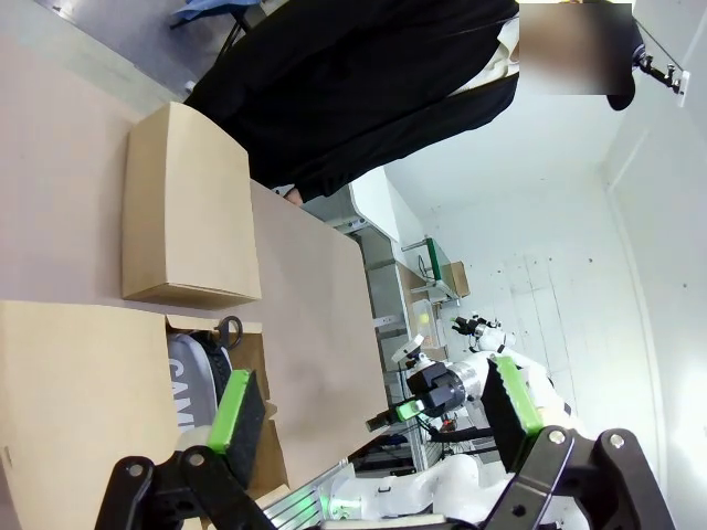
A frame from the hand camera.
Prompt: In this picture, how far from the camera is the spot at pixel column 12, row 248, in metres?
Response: 0.298 metres

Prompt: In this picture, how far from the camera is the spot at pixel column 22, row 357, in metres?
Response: 0.222 metres

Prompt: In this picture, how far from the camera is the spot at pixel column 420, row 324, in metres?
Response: 2.136 metres

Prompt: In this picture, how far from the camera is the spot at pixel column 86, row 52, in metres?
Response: 1.195 metres

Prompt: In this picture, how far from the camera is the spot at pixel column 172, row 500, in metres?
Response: 0.086 metres

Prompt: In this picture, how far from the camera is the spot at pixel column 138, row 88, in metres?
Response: 1.465 metres

